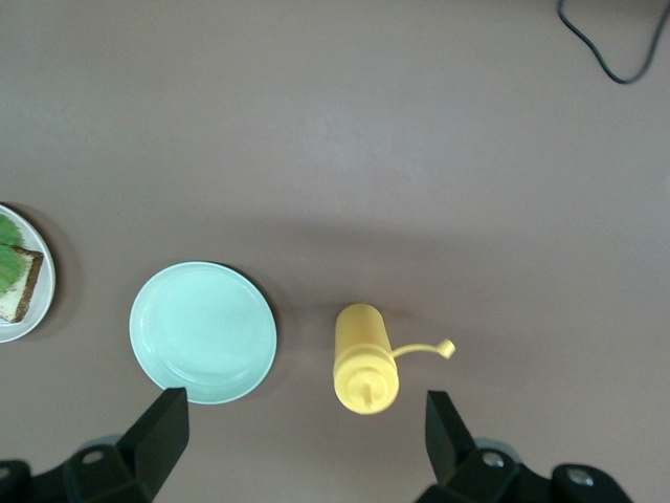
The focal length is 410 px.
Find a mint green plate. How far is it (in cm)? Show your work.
Position in the image: (203, 330)
Opposite edges: (130, 333), (275, 333)
Apparent size = 275 − 130 = 145 px
Physical size ≈ 19.6 cm
Distance = focal length × physical size ÷ apparent size = 410 × 19.6 ÷ 145 = 55.4 cm
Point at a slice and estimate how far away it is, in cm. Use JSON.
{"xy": [15, 301], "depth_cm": 55.1}
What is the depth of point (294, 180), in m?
0.519
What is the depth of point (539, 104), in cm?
48.7
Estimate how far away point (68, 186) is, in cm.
53.5
